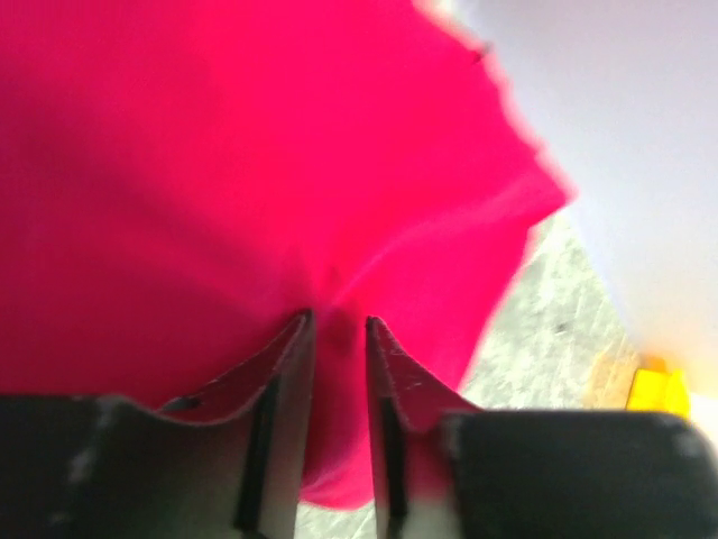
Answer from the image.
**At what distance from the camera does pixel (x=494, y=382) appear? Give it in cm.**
36.3

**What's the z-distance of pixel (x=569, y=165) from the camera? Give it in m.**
0.351

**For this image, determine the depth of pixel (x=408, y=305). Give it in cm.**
19.1

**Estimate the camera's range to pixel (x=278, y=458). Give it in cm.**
9.3

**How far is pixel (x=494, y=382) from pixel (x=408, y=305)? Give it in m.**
0.208

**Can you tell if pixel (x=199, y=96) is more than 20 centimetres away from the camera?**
No

